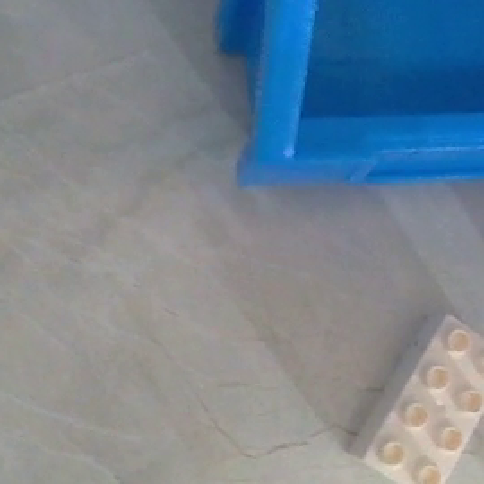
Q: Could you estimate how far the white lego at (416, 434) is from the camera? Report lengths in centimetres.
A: 25.5
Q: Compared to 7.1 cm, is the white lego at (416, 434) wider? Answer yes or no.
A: no
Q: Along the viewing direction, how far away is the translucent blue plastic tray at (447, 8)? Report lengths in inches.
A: 11.7
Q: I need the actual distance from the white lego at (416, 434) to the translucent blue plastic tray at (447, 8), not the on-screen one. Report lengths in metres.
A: 0.177
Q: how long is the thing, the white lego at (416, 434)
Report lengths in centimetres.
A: 6.2
